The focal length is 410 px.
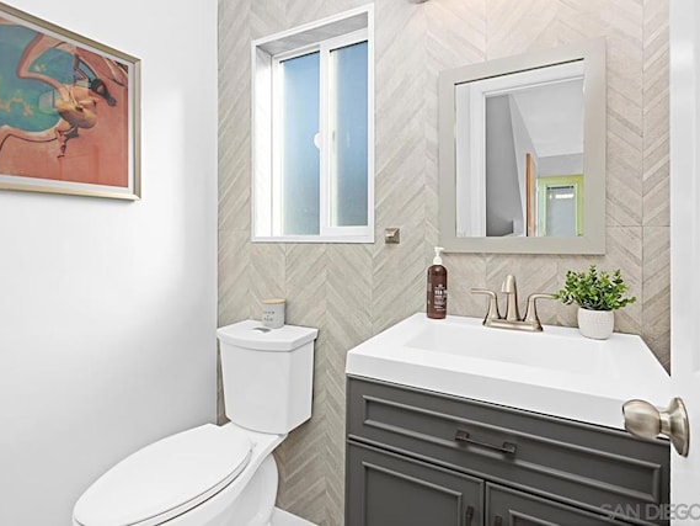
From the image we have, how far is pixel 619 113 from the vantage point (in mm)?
1143

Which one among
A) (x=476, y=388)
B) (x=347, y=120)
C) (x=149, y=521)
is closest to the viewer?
(x=476, y=388)

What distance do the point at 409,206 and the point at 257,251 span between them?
78cm

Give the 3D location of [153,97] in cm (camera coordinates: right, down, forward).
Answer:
(-82, -69, 173)

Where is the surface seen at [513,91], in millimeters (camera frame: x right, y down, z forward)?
(534, -558, 1304)

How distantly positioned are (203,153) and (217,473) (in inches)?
54.7

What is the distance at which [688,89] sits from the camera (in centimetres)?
45

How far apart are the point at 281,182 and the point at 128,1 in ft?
2.99

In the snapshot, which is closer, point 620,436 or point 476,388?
point 620,436

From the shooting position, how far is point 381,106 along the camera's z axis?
155 centimetres

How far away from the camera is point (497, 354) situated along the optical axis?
1.21m

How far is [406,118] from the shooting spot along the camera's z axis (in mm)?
1494

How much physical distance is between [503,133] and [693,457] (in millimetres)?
1130

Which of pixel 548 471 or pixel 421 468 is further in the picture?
pixel 421 468

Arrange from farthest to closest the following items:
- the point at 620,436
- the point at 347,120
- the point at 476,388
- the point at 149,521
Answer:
the point at 347,120 → the point at 149,521 → the point at 476,388 → the point at 620,436

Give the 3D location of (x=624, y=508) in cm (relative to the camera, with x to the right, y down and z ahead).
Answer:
(48, 43, 69)

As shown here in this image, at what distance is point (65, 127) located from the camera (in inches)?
57.4

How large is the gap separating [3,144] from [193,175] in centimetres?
71

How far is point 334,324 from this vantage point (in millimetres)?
1681

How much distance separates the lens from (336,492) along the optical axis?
1.66m

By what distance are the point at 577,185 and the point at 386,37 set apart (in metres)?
0.89

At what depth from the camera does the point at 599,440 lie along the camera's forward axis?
0.72 meters

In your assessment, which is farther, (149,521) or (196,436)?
(196,436)
